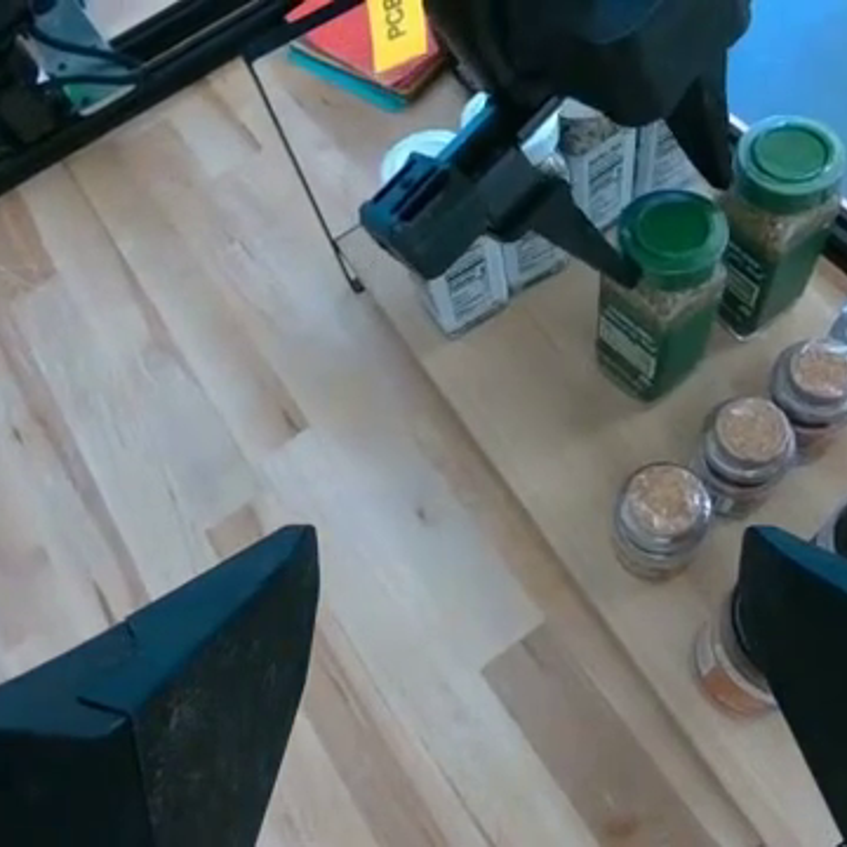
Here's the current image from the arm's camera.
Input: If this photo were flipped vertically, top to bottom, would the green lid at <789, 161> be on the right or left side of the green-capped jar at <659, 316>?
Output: Right.
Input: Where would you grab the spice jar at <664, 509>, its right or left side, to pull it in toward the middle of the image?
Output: Left.
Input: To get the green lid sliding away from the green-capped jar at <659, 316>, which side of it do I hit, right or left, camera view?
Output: Left.
